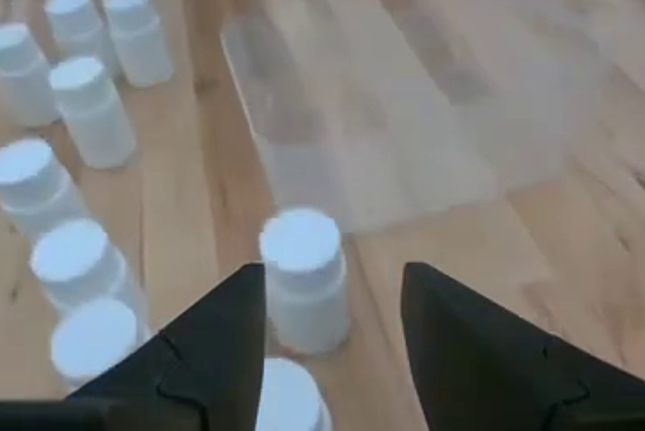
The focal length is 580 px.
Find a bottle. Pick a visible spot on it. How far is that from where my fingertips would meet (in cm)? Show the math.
Where the fingertips would meet: at (333, 287), depth ≈ 10.9 cm
Bottle: at (91, 105), depth ≈ 36.4 cm
Ahead = object depth - fingertip depth = 36.4 - 10.9 = 25.5 cm
Right of the fingertips ≈ -12.8 cm
Down from the fingertips ≈ -7.1 cm
Total distance = sqrt(ahead^2 + right^2 + down^2) = sqrt(25.5^2 + (-12.8)^2 + (-7.1)^2) = 29.4 cm
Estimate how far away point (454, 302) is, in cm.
8.6
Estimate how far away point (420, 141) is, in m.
0.385
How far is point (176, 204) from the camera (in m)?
0.371
